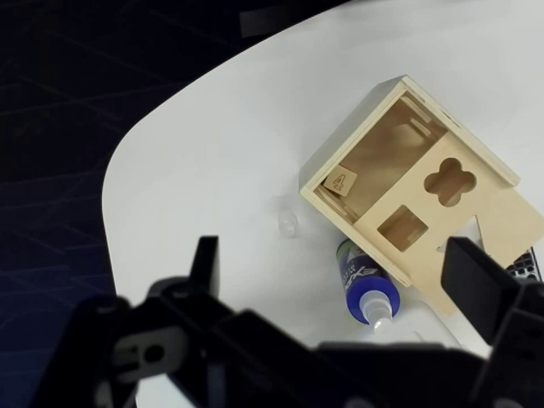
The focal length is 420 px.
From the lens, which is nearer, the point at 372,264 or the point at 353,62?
the point at 372,264

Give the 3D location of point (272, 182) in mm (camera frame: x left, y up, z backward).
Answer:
(0, 28, -540)

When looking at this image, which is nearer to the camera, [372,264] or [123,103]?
[372,264]

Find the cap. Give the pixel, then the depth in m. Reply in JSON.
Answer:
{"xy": [289, 224], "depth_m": 0.550}

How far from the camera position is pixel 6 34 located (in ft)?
4.02

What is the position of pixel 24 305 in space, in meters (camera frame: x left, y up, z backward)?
(0.854, -0.349, -1.399)

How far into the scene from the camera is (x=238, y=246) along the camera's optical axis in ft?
1.83

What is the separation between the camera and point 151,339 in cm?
11.1

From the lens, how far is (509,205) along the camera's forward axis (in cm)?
40.0

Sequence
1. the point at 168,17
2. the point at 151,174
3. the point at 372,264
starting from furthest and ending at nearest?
the point at 168,17 → the point at 151,174 → the point at 372,264

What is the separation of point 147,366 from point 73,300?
1455 millimetres

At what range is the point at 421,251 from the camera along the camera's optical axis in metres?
0.41

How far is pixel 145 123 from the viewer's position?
525 mm

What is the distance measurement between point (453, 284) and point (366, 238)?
260 mm

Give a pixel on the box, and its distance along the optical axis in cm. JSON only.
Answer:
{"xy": [422, 204], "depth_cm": 40.3}

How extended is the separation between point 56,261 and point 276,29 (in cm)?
101.9

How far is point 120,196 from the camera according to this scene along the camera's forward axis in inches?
21.60

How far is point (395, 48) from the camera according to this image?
0.50 meters

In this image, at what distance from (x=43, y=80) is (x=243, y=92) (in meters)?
1.02
